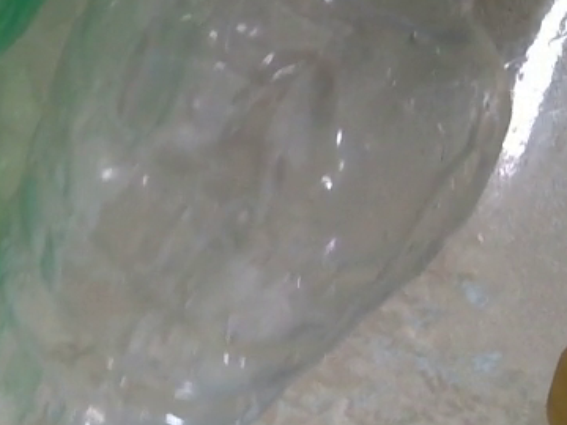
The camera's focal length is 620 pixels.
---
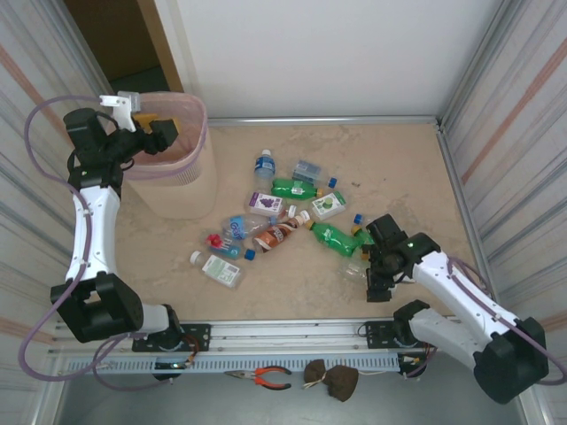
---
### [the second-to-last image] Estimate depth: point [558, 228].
Point [558, 228] sits 0.147 meters from the camera.

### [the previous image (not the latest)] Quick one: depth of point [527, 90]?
The distance between the camera and point [527, 90] comes out to 0.123 meters.

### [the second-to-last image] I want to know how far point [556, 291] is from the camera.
The estimated depth of point [556, 291] from the camera is 0.162 meters.

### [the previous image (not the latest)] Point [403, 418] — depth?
The depth of point [403, 418] is 0.209 meters.

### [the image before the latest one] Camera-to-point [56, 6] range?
Measured from the camera, point [56, 6] is 0.118 meters away.

